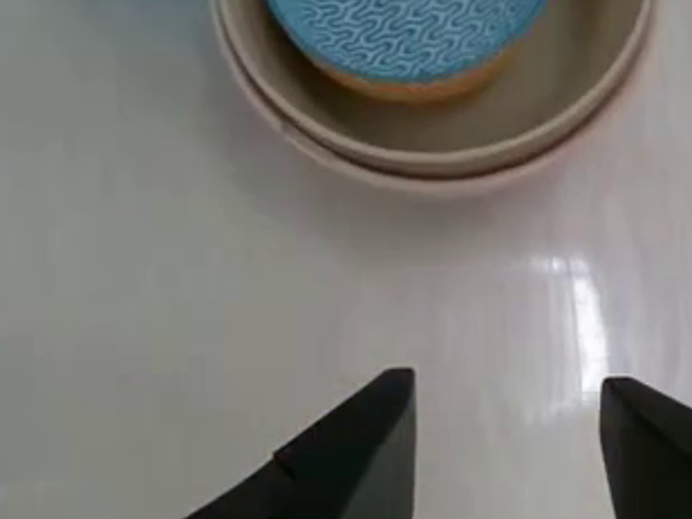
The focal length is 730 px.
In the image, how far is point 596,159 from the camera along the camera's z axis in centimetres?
38.9

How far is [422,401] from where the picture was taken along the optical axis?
0.37 meters

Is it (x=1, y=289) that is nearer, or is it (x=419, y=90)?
(x=419, y=90)

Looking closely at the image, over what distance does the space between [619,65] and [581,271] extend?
12.7 centimetres

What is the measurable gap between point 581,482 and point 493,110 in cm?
19.3

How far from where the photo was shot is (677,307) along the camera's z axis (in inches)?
14.53

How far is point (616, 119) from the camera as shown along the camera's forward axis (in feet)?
1.29

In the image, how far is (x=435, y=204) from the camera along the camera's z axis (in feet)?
1.29

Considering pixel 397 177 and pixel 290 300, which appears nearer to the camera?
pixel 397 177

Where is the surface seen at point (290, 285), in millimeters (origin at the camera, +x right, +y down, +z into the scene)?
(-28, 14, 393)

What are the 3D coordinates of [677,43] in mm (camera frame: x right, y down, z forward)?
(191, -125, 398)

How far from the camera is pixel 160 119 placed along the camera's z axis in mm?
420

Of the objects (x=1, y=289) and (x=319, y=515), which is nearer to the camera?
(x=319, y=515)

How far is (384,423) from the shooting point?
8.3 cm

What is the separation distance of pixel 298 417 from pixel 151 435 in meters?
0.08

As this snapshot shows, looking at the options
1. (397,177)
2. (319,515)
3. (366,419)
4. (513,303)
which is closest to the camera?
(319,515)

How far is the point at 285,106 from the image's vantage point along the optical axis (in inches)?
11.45

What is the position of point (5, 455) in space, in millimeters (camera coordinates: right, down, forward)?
(-171, 100, 390)

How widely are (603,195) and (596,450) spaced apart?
138 mm

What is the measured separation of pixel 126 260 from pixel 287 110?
15.9cm

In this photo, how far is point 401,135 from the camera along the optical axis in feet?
1.02

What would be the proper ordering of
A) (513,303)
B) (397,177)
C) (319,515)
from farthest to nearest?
(513,303) → (397,177) → (319,515)

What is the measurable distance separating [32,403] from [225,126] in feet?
0.58
